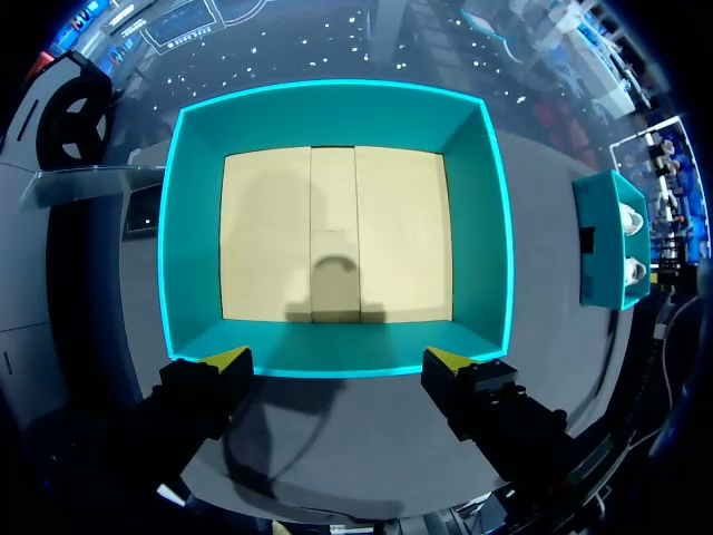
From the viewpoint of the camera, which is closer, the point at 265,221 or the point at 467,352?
the point at 467,352

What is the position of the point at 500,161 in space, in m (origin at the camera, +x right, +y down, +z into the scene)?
(0.167, -0.116, 0.201)

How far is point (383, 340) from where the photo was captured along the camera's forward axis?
26.5 centimetres

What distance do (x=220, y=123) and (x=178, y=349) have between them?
0.282m

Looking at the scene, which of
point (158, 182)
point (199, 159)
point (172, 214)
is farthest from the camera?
point (158, 182)

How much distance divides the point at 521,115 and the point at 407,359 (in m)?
0.564

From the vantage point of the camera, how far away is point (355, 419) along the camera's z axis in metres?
0.340

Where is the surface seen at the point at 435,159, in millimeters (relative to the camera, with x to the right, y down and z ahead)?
(137, -170, 331)

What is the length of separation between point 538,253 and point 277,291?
0.474 meters

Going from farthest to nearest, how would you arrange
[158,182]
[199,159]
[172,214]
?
[158,182] > [199,159] > [172,214]

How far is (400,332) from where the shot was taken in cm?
28.9

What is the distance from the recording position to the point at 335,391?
338 mm

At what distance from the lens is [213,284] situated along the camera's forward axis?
0.305 metres

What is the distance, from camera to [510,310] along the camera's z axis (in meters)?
0.204

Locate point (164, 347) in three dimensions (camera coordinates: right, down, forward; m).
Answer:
(-0.349, 0.152, 0.326)

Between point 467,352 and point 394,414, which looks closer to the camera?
point 467,352

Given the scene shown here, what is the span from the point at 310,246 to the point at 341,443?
34.9 centimetres

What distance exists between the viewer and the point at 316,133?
0.941 ft

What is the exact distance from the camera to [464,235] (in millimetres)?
298

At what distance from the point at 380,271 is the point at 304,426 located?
29.7 centimetres

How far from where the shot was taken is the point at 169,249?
20.4cm

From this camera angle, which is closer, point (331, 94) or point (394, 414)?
point (331, 94)

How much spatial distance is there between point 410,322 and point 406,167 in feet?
0.763
